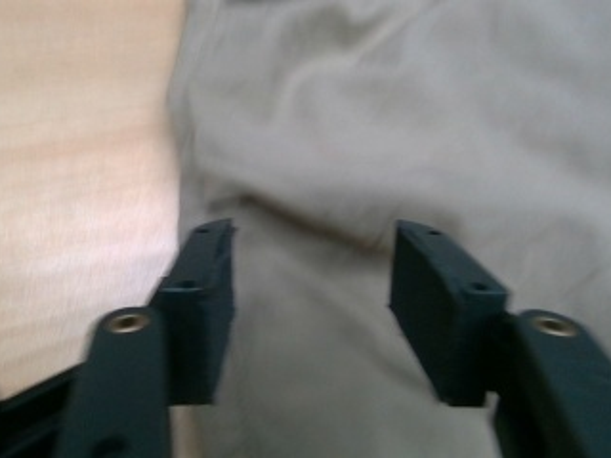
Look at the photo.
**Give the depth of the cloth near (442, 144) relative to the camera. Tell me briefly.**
Close to 0.183 metres.

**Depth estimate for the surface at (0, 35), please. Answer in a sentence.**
It's about 0.176 metres away.

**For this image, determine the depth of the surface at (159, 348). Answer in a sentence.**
Its depth is about 0.061 metres.

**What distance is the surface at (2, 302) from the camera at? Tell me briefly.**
Looks like 0.127 metres.

